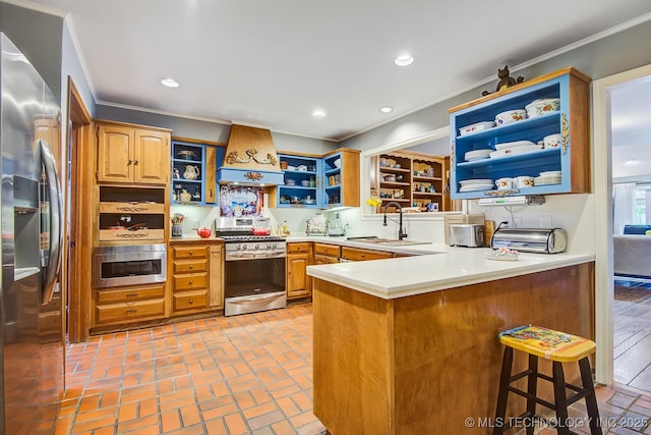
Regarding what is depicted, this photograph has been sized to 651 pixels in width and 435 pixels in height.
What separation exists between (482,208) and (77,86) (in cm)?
360

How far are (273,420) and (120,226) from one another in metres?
2.78

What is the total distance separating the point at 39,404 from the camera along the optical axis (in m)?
1.31

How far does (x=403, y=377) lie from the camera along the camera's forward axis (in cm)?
122

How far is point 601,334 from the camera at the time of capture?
7.23 feet

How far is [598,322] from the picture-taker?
2211 mm

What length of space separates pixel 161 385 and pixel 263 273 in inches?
77.8

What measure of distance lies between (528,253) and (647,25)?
1.59 metres

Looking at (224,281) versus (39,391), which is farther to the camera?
(224,281)

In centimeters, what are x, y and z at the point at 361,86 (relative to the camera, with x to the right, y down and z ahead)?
(36, -129, 314)

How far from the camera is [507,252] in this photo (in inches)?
74.4

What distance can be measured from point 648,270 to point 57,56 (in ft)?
26.0

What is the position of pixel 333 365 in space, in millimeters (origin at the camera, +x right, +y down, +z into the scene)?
(37, 707, 1524)

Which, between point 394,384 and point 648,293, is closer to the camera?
point 394,384

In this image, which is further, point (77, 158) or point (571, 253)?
point (77, 158)

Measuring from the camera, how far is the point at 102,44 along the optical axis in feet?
7.82

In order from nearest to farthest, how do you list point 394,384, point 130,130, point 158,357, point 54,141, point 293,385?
1. point 394,384
2. point 54,141
3. point 293,385
4. point 158,357
5. point 130,130

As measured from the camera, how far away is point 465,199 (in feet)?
9.56

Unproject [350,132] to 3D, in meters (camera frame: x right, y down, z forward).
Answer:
(0.38, -1.28, 4.82)

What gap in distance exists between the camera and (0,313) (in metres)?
0.99

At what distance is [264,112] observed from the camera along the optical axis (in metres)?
3.90

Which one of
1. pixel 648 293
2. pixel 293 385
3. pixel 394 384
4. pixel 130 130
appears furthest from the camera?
pixel 648 293

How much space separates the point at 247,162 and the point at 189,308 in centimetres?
190
